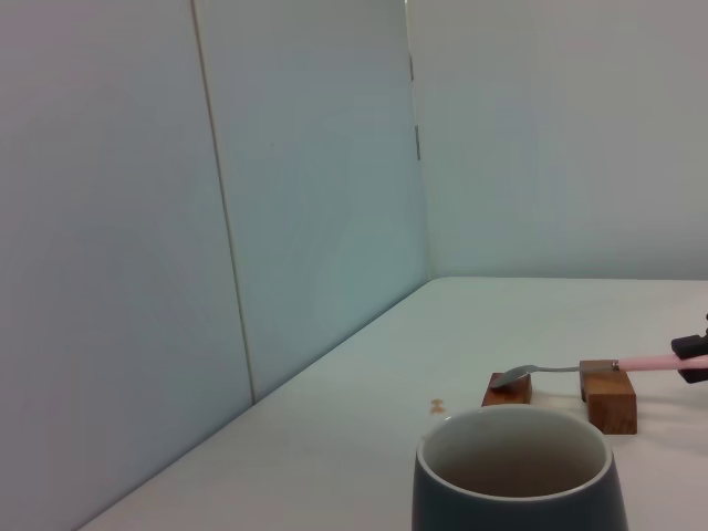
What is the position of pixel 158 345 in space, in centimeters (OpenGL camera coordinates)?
(-13.1, -5.4, -47.3)

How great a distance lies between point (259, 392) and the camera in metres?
0.58

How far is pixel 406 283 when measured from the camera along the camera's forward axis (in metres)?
0.83

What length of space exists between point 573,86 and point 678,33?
0.367 ft

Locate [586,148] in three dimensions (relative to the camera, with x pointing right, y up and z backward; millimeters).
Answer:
(270, 135, -763)

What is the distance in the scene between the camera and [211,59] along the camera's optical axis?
0.51m

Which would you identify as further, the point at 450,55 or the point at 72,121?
the point at 450,55

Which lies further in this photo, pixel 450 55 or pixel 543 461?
pixel 450 55

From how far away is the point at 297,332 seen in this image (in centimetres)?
62.3

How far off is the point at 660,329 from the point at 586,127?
0.836 feet

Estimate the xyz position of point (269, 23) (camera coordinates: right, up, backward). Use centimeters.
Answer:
(-6.5, 20.6, -56.9)

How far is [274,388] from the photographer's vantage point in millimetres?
596

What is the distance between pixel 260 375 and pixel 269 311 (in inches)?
2.18

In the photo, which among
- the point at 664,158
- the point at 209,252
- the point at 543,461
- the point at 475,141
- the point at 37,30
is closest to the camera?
the point at 543,461

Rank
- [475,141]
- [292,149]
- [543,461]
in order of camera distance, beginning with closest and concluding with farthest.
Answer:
[543,461], [292,149], [475,141]

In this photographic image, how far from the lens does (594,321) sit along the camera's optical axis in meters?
0.66

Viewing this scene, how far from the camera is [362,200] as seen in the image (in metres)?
0.72

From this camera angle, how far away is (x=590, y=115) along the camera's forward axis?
0.75m

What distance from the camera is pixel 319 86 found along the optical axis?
0.64 m

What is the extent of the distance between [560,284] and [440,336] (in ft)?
0.67

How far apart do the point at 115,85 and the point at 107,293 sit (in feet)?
0.44

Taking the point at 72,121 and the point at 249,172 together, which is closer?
the point at 72,121

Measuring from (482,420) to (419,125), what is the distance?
58.7 cm
